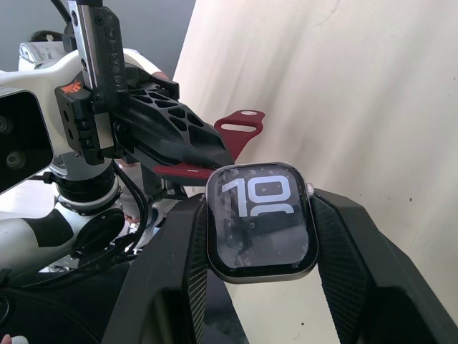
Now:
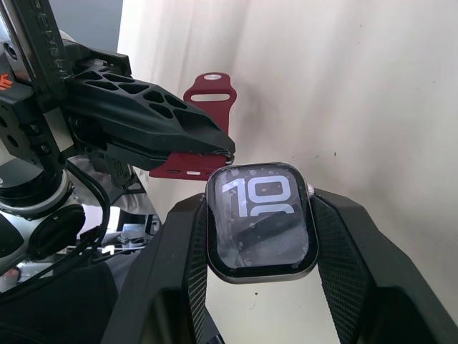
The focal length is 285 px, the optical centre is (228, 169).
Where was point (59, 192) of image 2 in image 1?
[110, 194]
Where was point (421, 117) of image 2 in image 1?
out of view
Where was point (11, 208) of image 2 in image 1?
[70, 202]
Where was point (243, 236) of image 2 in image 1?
moved
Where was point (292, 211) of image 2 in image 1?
moved
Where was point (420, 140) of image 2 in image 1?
out of view
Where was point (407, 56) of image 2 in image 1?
out of view
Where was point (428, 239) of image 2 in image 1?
out of view
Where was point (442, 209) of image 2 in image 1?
out of view
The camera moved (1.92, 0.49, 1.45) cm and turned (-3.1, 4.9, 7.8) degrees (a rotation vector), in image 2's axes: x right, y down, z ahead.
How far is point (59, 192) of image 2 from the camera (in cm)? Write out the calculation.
In image 1: (110, 194)
Lens distortion: small
Corrected for the turn = (110, 194) rotated by (3.1, -4.9, -7.8) degrees = (85, 197)
Disparity in x = 85 - 59 = 26 px
Pixels from centre = 85 - 228 = -143 px
Depth = (focal length * move right - pixels from centre * move ahead) / disparity = (285 * 1.92 - (-143) * 1.45) / 26 = (547.2 - (-207.35)) / 26 = 754.55 / 26 = 29.0 cm
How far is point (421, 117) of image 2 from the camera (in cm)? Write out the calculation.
In image 1: out of view, so can't triangulate
Depth ~ 9.9 cm
